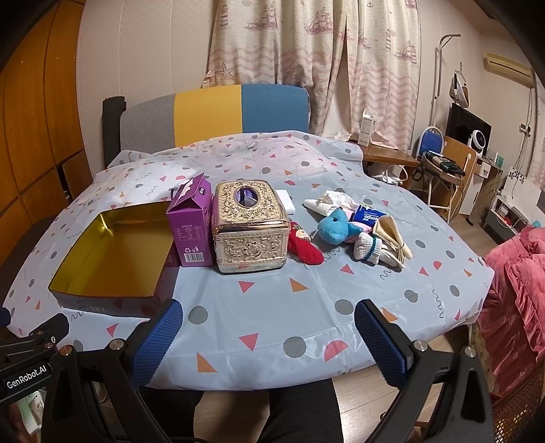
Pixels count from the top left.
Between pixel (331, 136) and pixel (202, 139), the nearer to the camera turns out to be pixel (202, 139).
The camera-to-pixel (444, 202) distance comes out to 149 centimetres.
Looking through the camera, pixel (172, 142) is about 99 centimetres away.
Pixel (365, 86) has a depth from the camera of 102 centimetres.
